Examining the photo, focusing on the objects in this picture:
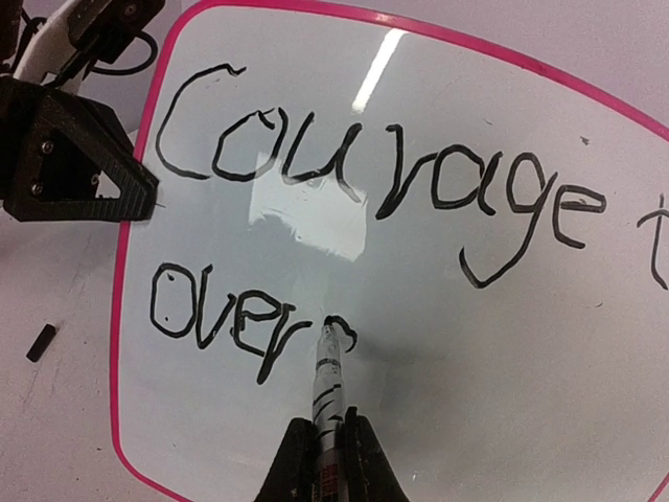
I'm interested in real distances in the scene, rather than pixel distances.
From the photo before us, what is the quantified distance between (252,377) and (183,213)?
0.079m

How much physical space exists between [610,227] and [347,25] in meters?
0.136

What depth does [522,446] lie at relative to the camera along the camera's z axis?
5.37 inches

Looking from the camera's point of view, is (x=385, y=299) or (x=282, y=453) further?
(x=385, y=299)

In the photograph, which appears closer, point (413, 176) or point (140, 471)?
point (413, 176)

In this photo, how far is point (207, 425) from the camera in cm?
16.3

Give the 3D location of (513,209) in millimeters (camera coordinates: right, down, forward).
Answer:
(72, -16, 124)

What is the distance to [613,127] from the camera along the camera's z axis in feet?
0.363

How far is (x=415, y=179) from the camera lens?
0.425ft

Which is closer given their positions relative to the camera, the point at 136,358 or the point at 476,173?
the point at 476,173

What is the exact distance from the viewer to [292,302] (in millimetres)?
145

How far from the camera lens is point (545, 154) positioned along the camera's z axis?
0.119m

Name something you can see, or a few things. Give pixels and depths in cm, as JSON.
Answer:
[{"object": "marker", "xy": [330, 392], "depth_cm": 10.5}]

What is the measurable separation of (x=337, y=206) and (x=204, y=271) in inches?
2.52

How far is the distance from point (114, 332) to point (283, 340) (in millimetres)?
96

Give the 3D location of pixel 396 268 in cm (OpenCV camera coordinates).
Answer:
(2.7, 0.6, 13.6)

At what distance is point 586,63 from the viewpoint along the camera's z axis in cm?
26.4

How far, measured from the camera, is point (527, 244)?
12.5 cm
